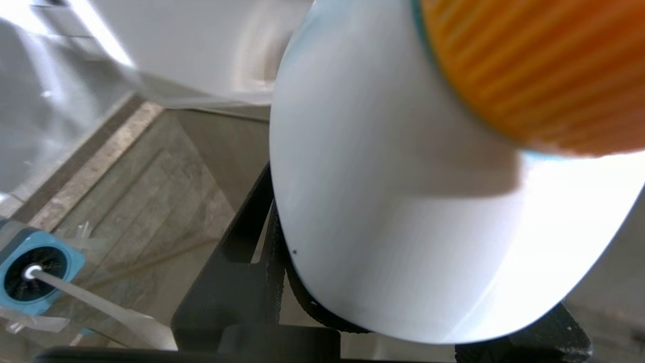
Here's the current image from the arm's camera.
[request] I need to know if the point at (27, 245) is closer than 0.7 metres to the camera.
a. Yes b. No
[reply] a.
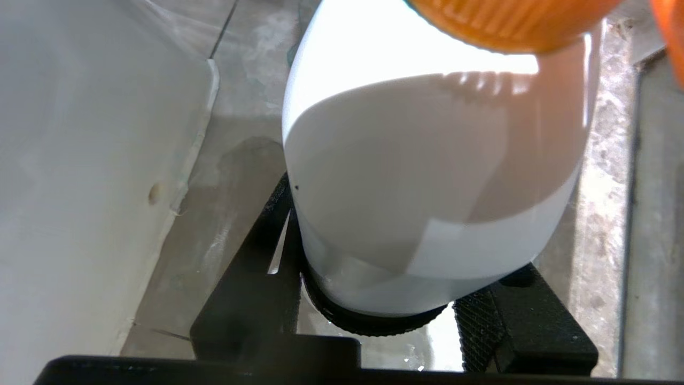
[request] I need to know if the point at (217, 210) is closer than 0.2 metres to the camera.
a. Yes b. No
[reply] b.
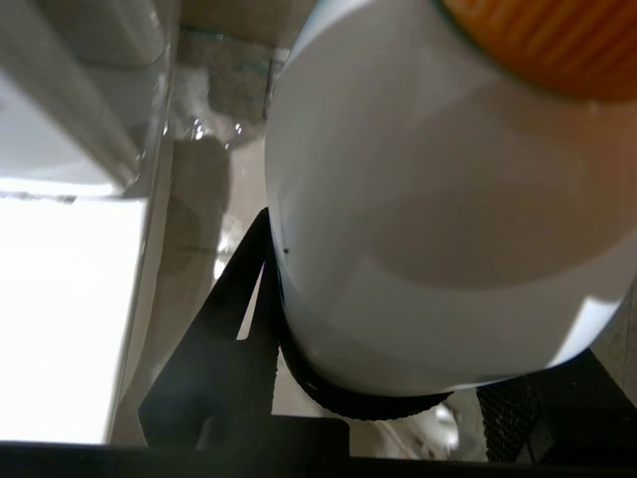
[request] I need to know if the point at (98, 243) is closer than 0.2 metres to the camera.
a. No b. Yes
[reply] a.
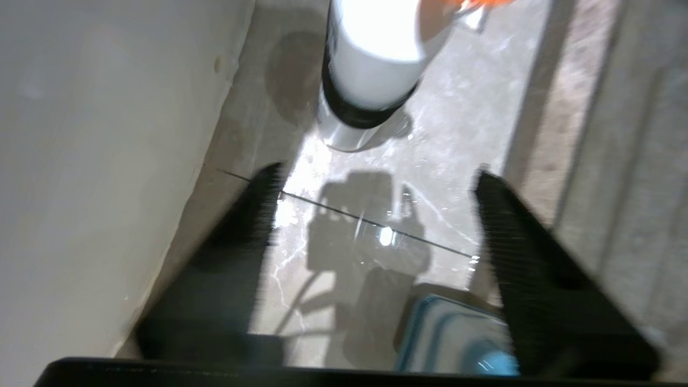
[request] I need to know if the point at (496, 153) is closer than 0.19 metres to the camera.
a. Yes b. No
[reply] b.
